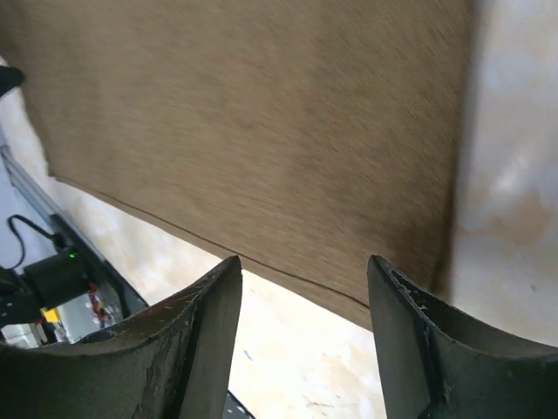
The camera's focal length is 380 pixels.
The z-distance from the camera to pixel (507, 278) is 0.120 m.
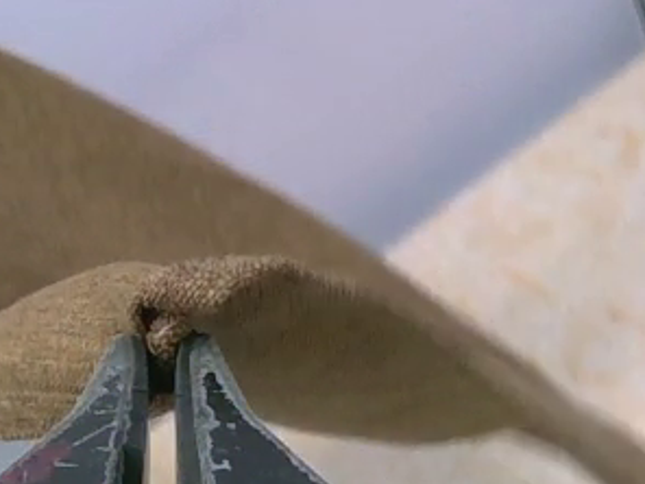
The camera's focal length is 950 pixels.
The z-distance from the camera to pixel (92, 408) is 0.106 m.
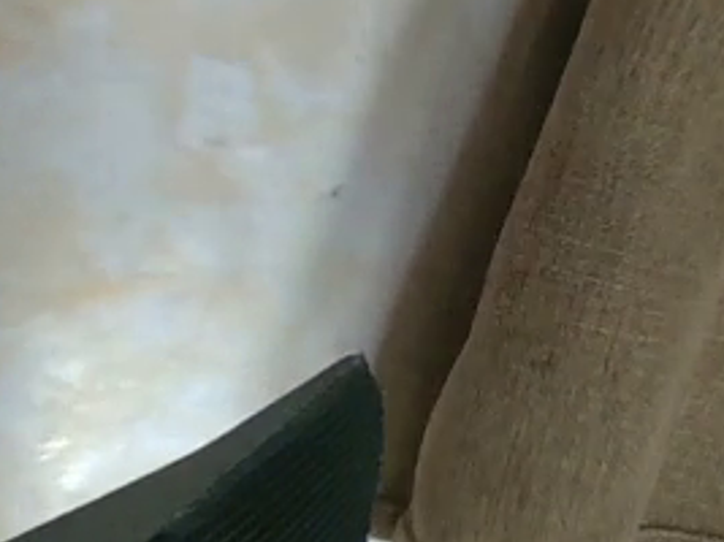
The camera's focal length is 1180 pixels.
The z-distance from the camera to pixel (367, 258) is 0.248 m.
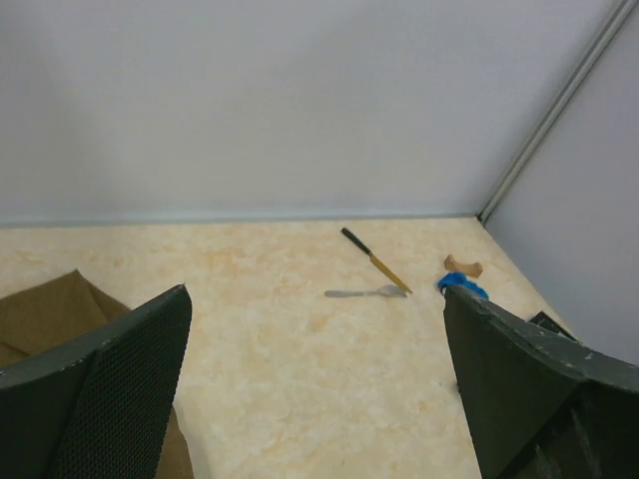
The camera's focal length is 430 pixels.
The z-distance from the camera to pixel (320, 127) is 0.795 m.
